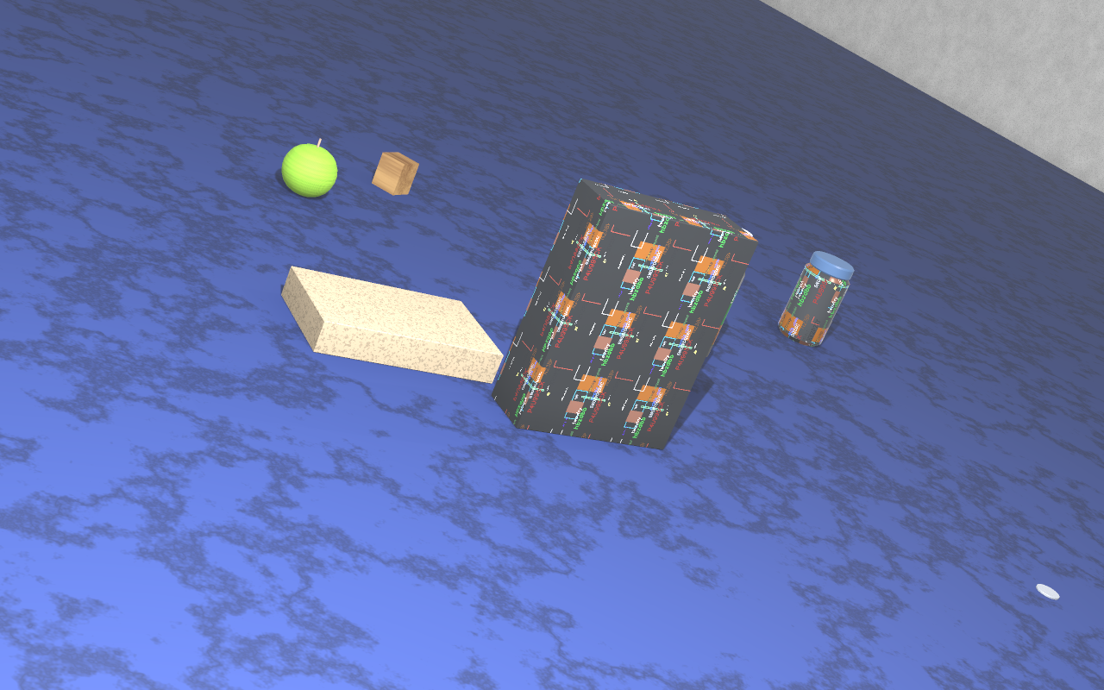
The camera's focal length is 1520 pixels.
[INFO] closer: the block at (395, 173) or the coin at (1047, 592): the coin
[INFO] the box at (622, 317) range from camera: 1.31 m
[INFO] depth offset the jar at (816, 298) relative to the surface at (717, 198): -0.63 m
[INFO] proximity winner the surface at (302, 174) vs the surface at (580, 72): the surface at (302, 174)
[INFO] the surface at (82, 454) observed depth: 1.00 m
